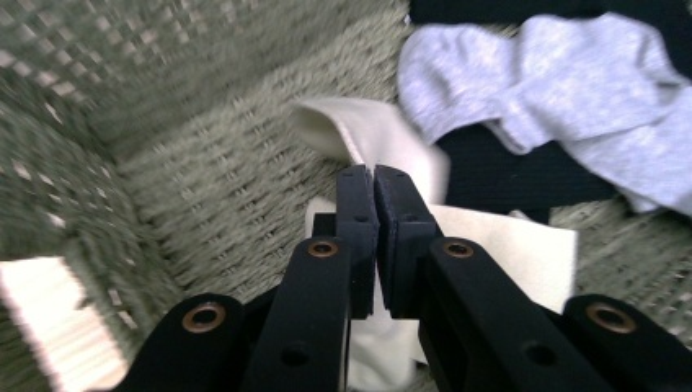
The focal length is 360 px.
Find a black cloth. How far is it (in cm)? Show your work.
Position in the image: (503, 182)
Edges: (450, 162), (616, 193)
Apparent size = √((616 − 450)² + (193 − 162)²) = 169 px
Physical size ≈ 9.3 cm
Distance from the camera = focal length × physical size / apparent size = 360 × 9.3 / 169 = 19.8 cm
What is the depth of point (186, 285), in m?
0.19
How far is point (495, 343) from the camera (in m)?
0.05
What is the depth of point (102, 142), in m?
0.19
